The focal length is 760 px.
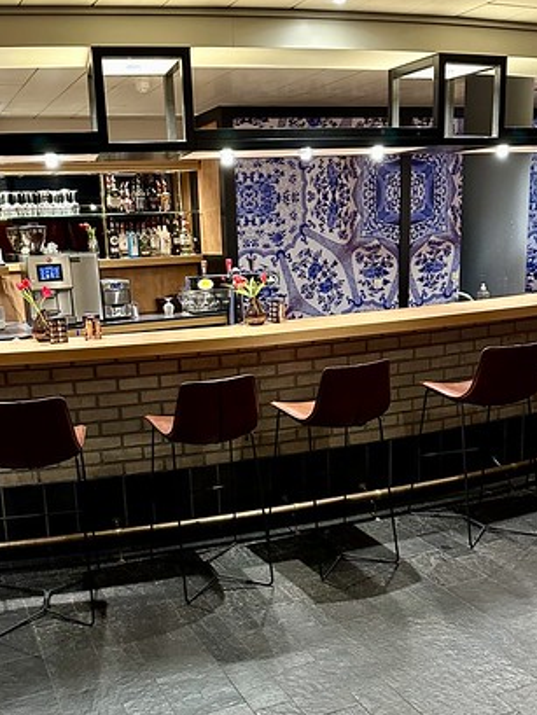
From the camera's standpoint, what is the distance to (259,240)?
796 centimetres

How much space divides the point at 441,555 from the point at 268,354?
57.0 inches

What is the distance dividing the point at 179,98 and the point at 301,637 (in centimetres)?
290

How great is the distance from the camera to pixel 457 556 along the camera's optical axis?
4.06 metres

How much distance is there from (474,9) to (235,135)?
1833 millimetres

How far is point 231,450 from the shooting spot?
436 cm

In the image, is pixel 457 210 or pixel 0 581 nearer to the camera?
pixel 0 581

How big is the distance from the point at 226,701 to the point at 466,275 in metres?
7.00

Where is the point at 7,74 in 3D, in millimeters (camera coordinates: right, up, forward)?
(-1909, 2064, 5631)

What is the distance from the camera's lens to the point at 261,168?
25.9 feet

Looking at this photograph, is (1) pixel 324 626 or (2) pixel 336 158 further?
(2) pixel 336 158

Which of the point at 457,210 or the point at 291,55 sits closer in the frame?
the point at 291,55

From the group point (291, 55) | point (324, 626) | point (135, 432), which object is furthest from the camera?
point (291, 55)

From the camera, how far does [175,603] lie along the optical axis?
356 cm

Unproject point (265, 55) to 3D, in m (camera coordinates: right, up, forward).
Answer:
(-0.03, 1.83, 4.82)

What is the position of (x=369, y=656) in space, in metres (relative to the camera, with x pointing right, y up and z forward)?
(0.42, -1.23, 3.08)

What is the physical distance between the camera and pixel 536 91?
27.7ft

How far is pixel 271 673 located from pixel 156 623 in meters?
0.67

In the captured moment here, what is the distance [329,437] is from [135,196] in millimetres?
4604

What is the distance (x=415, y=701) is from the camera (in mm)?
2770

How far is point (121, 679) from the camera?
2916 millimetres

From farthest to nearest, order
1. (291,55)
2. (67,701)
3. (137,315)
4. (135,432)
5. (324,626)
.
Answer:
(137,315) → (291,55) → (135,432) → (324,626) → (67,701)

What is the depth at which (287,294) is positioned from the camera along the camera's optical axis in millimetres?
8159
